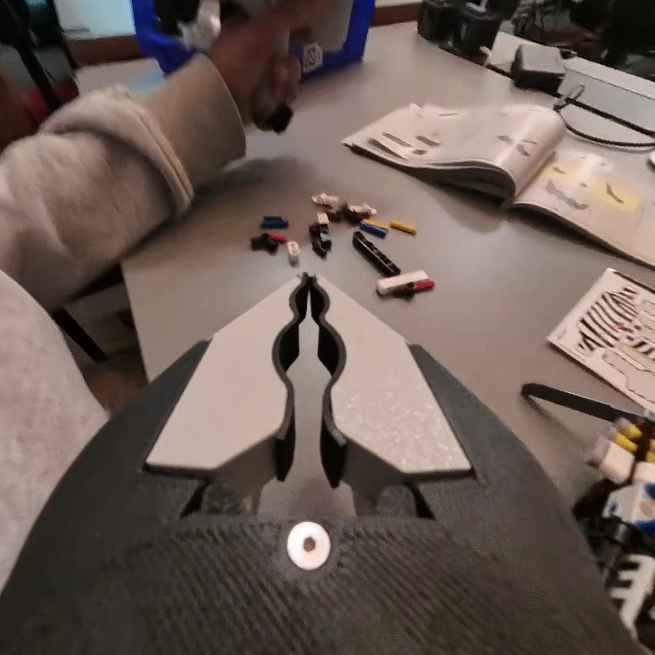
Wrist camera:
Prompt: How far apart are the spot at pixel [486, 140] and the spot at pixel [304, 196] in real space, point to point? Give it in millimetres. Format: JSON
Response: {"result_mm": 182}

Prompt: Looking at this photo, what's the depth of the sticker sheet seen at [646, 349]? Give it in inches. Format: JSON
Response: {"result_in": 9.1}

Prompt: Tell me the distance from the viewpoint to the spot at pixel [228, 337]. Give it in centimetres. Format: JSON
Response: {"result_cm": 9.5}

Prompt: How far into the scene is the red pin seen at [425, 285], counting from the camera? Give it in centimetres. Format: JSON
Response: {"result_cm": 25.0}

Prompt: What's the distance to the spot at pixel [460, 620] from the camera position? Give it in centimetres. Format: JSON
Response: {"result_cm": 4.6}

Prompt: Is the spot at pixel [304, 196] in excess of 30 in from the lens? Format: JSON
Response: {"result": false}

